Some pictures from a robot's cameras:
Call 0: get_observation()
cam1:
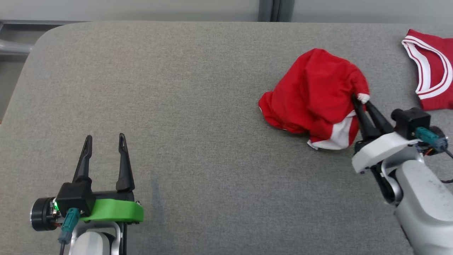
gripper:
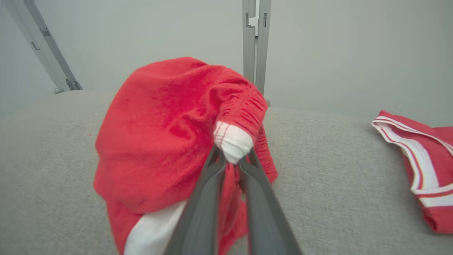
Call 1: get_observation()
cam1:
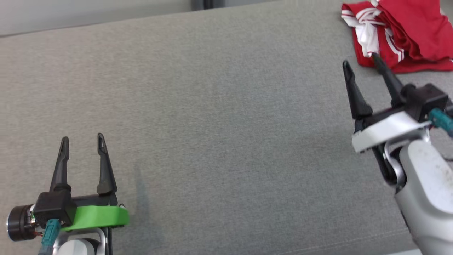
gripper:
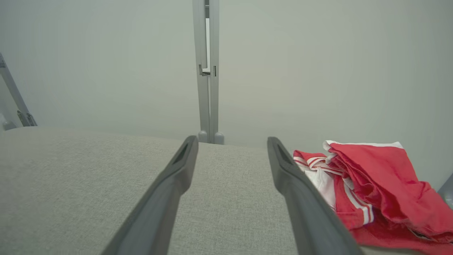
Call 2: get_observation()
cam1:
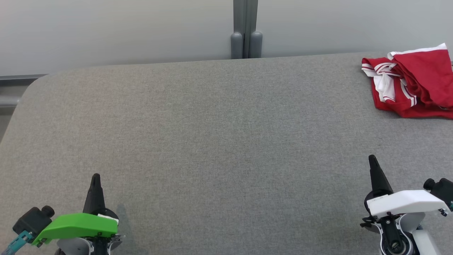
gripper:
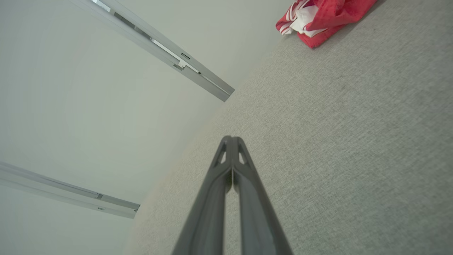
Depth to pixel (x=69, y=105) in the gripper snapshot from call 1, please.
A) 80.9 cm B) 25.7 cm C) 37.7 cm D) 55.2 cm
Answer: A
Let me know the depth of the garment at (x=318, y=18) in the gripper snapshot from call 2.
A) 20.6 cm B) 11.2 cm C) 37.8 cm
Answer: A
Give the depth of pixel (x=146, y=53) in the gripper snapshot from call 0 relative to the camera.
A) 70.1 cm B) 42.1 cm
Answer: A
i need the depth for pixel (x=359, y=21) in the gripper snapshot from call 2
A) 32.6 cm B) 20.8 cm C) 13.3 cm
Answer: B
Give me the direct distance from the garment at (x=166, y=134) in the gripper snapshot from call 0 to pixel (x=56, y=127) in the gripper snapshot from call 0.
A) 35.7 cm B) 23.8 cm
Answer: A
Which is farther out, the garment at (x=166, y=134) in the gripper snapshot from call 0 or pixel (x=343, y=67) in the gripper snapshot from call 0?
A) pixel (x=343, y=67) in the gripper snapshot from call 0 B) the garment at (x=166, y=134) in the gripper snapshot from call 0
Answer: A
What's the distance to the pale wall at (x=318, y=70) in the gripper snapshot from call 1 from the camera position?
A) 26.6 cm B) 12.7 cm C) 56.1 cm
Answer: C
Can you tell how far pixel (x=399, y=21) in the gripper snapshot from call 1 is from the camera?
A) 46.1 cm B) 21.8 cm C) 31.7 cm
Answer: A
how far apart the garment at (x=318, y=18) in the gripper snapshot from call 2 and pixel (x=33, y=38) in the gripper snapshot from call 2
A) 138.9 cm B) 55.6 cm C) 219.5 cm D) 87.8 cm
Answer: D
